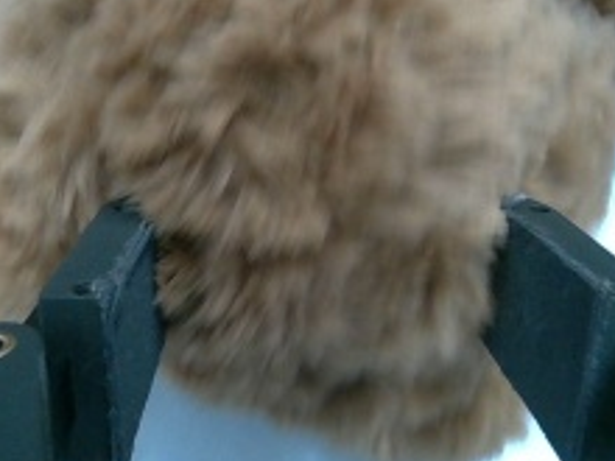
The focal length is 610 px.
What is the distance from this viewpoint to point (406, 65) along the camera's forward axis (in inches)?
3.20

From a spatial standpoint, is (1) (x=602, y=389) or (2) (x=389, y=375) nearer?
(1) (x=602, y=389)

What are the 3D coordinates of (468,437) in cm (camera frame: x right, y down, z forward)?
(2.6, 3.4, 10.4)

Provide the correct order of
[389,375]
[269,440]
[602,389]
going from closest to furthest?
[602,389], [389,375], [269,440]

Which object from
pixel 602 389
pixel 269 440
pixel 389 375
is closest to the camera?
pixel 602 389

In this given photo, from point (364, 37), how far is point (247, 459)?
0.120 m

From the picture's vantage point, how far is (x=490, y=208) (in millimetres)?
87

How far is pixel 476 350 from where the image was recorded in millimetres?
96

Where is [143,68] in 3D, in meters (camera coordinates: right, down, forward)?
(-0.024, -0.024, 0.086)

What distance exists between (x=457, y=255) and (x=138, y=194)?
4.6 cm

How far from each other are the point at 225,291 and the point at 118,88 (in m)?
0.034

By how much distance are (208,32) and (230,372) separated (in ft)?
0.166

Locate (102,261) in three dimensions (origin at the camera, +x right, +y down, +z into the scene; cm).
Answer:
(-2.5, 0.4, 7.3)

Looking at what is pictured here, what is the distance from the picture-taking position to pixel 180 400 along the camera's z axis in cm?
16.9

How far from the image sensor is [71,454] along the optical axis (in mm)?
72

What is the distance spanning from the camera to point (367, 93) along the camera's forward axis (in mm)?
80

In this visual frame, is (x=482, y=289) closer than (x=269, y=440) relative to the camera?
Yes

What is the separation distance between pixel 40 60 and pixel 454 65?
65 mm

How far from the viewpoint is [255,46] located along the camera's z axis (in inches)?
3.18

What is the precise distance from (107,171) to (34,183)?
0.013m

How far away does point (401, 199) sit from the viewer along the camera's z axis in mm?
95

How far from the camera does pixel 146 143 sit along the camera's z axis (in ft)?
0.283
